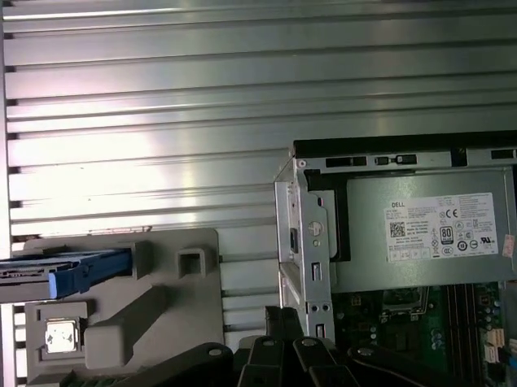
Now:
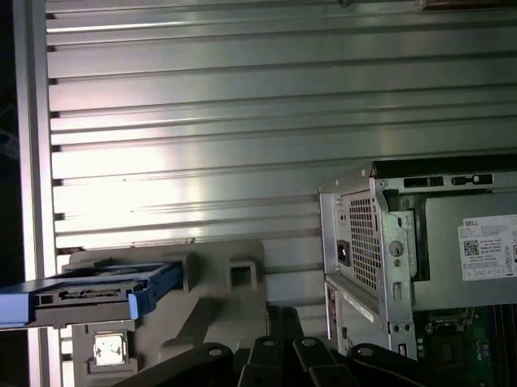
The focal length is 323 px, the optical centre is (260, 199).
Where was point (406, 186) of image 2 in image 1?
[328, 166]
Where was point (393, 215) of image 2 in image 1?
[313, 194]
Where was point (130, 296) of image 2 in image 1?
[50, 275]
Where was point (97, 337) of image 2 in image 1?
[49, 324]
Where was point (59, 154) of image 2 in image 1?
[15, 141]
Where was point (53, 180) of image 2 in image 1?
[9, 167]
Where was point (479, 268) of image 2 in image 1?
[405, 250]
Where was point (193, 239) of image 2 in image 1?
[150, 227]
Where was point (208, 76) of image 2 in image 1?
[166, 65]
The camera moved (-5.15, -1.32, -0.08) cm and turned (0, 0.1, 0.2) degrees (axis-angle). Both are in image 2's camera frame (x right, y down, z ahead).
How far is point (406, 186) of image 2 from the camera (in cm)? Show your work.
Same point in image 1: (328, 166)
Lens distortion: small
Without the rotation = (328, 166) rotated by (0, -0.1, -0.2) degrees = (327, 166)
Shift in x = 327 - 406 = -79 px
Pixels from centre = 327 - 260 = 67 px
Depth = (focal length · move right - pixels from centre · move ahead) / shift = (323 · (-5.15) - 67 · (-0.08)) / (-79) = (-1663.45 - (-5.36)) / (-79) = -1658.09 / (-79) = 21.0 cm
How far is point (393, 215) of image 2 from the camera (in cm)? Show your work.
Same point in image 1: (313, 194)
Lens distortion: small
Without the rotation = (313, 194) rotated by (0, -0.1, -0.2) degrees = (312, 194)
Shift in x = 312 - 393 = -81 px
Pixels from centre = 312 - 260 = 52 px
Depth = (focal length · move right - pixels from centre · move ahead) / shift = (323 · (-5.15) - 52 · (-0.08)) / (-81) = (-1663.45 - (-4.16)) / (-81) = -1659.29 / (-81) = 20.5 cm
